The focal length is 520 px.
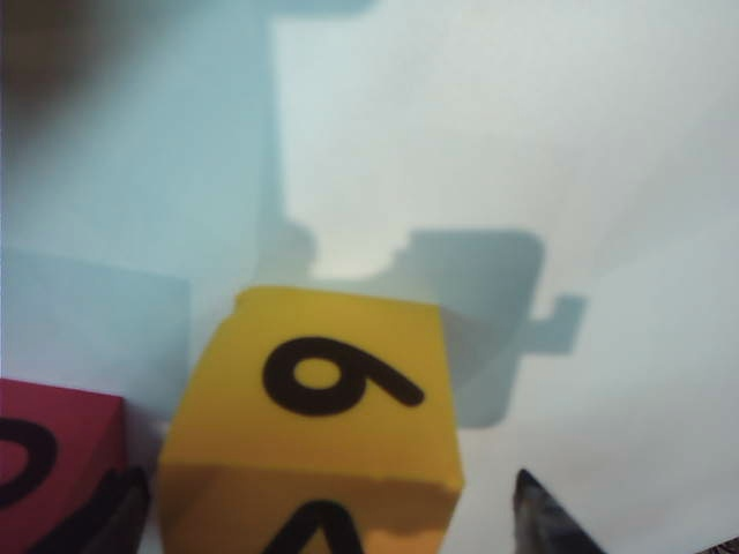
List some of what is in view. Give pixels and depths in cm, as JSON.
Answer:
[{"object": "yellow block", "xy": [314, 405], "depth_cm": 9.2}]

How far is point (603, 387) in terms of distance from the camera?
14.4 cm

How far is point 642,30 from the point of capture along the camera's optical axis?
0.314 ft

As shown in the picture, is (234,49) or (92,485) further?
(92,485)

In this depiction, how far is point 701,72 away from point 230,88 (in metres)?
0.090

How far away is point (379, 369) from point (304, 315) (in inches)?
0.91

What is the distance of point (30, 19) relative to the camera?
9.5 centimetres

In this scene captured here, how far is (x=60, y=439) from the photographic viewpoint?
5.14 inches

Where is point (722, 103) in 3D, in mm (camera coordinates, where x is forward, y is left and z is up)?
(103, -67, 34)

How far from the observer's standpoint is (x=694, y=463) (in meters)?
0.161

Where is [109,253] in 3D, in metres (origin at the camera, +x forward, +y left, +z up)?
(0.122, 0.062, 0.006)

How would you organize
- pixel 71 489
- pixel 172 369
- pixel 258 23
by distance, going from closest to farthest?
pixel 258 23, pixel 71 489, pixel 172 369

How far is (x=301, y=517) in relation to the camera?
8.8 cm

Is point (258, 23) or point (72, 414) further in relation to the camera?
point (72, 414)

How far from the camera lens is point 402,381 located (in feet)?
0.328

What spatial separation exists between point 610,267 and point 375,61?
0.071 meters

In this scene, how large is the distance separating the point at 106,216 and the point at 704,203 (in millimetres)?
131

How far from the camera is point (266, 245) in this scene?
4.73 inches
